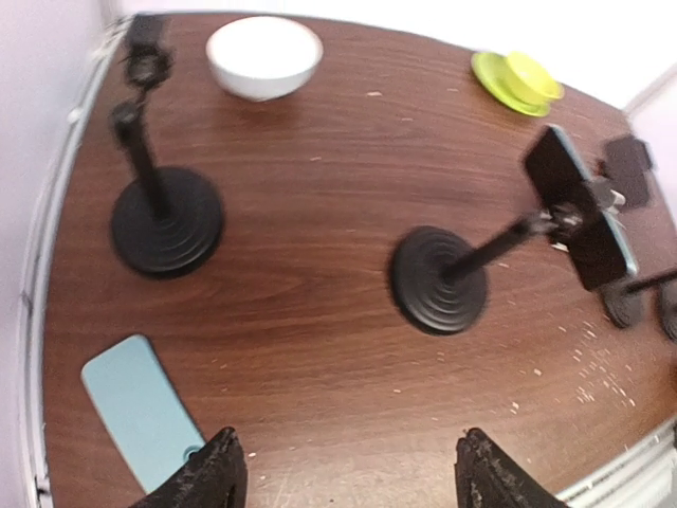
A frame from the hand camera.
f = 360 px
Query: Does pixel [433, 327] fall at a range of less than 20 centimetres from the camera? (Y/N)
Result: N
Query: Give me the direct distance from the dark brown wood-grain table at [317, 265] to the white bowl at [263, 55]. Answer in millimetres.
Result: 238 millimetres
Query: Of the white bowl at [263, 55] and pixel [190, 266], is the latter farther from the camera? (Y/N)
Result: N
